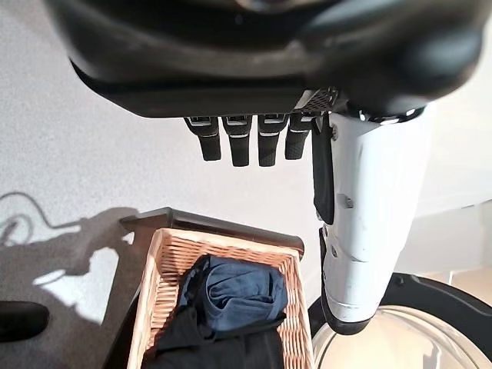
- How long is the cloth at pixel (238,294) in actual size? (Unit: inches) A rough figure will do. Leave out the unit.
= 5
